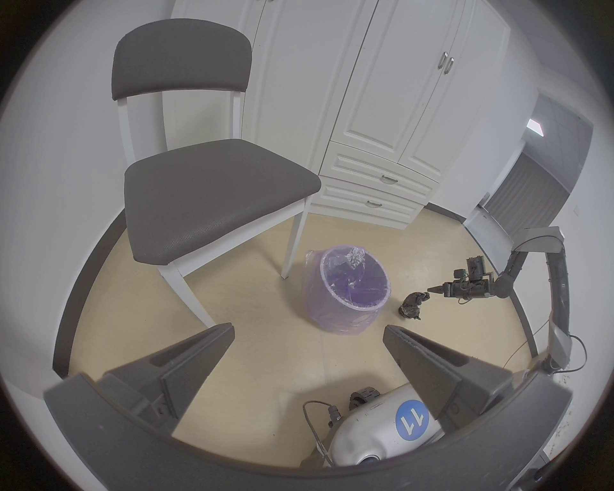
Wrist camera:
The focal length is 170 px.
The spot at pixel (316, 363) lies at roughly 48.7 cm from the camera.
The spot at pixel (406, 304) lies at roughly 61.6 cm from the camera.
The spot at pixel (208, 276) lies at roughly 59.3 cm from the camera.
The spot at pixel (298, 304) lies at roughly 61.6 cm from the camera.
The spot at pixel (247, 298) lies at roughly 58.0 cm from the camera.
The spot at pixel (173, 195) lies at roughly 22.1 cm from the camera.
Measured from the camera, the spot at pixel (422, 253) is 106.4 cm away.
